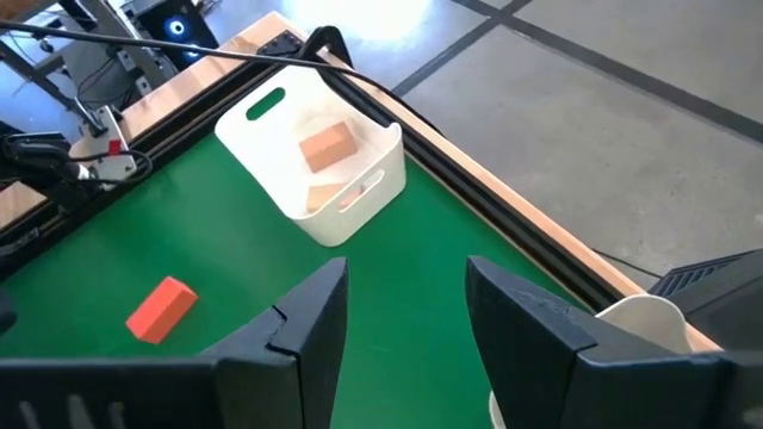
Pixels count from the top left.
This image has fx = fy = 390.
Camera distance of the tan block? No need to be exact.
Approx. 44 centimetres.
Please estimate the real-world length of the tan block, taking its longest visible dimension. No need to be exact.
Approx. 6 centimetres.
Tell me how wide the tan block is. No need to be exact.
Approx. 4 centimetres.
